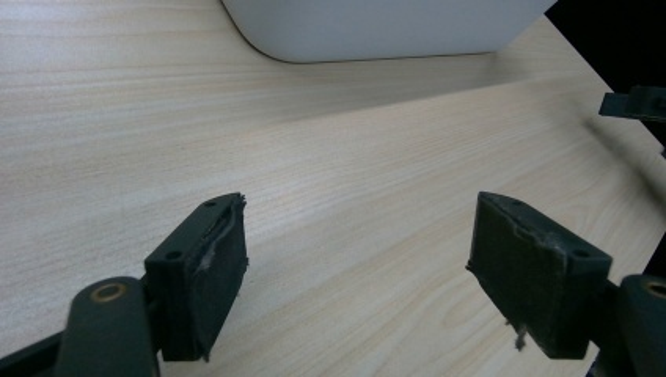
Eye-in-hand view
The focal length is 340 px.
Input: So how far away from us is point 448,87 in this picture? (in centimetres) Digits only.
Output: 28.4
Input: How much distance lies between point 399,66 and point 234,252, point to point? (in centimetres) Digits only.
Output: 22.2
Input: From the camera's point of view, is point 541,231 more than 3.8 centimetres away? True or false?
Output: True.
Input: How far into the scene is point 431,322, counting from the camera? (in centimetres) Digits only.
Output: 15.8
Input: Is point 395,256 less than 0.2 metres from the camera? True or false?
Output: True.
